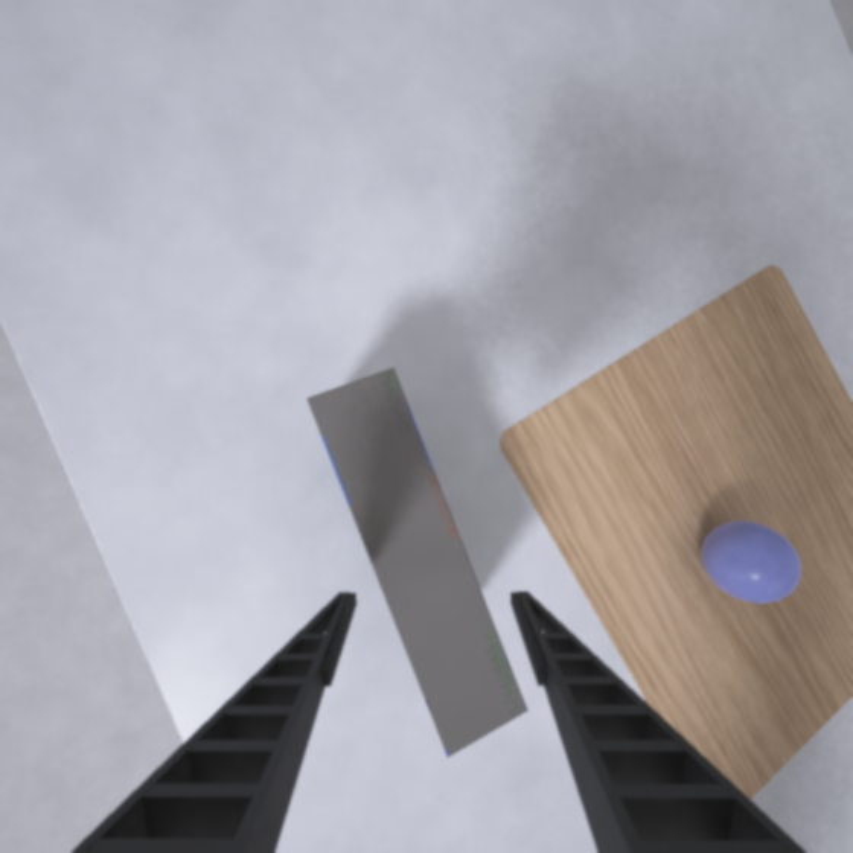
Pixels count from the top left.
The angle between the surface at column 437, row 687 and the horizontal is 0°.
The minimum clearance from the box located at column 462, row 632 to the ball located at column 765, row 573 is 17.3 cm.
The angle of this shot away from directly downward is 12°.
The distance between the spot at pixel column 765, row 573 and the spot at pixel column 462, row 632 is 21.7 cm.
